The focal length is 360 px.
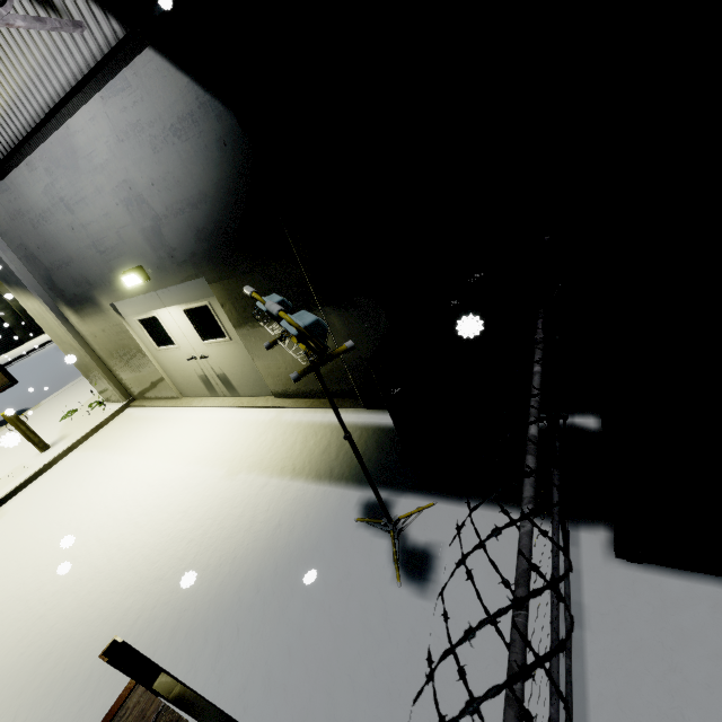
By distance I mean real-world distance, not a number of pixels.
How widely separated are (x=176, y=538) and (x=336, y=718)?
305 centimetres

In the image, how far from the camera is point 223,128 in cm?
411

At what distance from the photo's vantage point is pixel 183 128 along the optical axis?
170 inches

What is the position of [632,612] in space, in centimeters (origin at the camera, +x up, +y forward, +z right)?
(-176, 253, 190)

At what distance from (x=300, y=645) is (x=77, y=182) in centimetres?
693

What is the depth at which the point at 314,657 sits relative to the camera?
299 cm

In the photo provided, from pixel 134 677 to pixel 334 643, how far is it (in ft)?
7.63

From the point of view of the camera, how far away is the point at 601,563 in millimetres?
2836

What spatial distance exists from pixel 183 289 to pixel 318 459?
3.75 meters

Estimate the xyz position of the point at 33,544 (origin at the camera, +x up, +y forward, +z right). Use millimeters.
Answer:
(-2890, 5691, -5167)

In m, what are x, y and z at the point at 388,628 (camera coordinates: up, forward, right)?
(-2.20, 2.97, 0.23)

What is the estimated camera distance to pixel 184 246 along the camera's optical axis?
5453 millimetres

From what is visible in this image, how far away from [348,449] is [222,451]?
239 cm

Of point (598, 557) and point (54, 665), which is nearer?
point (598, 557)

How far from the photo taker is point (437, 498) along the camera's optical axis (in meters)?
3.85

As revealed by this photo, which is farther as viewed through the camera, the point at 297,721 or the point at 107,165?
the point at 107,165

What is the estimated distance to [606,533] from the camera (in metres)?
3.00

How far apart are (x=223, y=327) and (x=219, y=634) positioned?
4.42 meters

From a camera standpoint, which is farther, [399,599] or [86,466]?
[86,466]

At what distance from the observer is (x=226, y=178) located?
448 cm

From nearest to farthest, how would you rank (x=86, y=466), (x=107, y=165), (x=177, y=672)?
1. (x=177, y=672)
2. (x=107, y=165)
3. (x=86, y=466)

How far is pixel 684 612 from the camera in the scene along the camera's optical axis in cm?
244

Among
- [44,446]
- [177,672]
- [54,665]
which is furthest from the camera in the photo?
[44,446]
